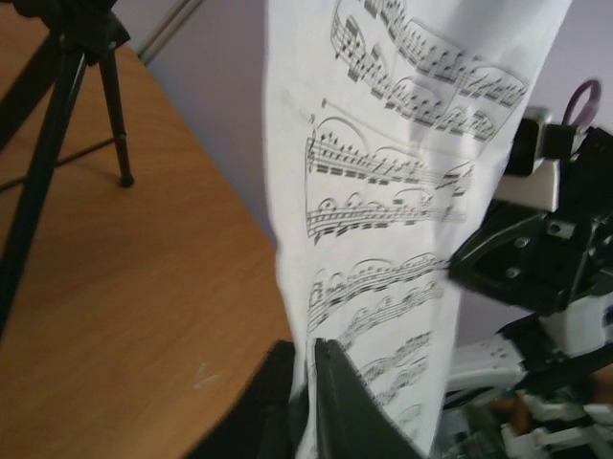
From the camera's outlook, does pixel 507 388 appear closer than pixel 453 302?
No

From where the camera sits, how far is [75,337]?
36.4 cm

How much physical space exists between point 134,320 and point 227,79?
0.569 m

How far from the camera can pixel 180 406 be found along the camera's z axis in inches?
16.13

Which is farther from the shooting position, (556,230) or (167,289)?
(167,289)

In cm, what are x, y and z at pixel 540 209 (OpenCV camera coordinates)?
(14.9, -1.1, 23.4)

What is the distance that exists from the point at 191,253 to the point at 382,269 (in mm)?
462

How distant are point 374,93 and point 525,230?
0.512ft

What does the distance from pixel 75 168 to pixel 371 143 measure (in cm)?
47.8

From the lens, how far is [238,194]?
2.762 feet

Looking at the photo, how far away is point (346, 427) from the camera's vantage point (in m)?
0.054

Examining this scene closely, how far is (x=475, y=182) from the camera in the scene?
7.75 inches

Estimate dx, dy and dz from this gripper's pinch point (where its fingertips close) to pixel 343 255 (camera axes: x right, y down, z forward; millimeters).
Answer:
(14, -23, 44)

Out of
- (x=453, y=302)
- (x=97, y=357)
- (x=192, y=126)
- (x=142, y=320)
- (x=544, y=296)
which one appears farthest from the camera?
(x=192, y=126)

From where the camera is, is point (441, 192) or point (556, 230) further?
point (556, 230)

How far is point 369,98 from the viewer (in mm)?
132

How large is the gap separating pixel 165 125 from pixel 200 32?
234 mm

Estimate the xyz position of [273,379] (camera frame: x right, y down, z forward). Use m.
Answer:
(-0.006, 0.028, 0.069)

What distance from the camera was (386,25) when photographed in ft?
0.415

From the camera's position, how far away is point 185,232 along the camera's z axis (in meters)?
0.592

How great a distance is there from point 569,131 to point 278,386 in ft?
0.834

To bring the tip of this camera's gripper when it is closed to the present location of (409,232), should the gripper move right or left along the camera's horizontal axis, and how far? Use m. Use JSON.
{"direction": "right", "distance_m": 0.049}

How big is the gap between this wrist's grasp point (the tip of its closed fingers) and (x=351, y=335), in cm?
6.3

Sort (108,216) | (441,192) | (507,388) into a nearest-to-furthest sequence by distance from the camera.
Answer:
1. (441,192)
2. (108,216)
3. (507,388)

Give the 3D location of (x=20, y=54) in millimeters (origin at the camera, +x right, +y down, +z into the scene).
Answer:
(-404, -247, 531)

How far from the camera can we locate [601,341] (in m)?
0.463

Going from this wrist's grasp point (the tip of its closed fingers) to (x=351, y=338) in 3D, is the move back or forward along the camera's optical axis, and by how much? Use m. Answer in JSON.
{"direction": "forward", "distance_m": 0.060}
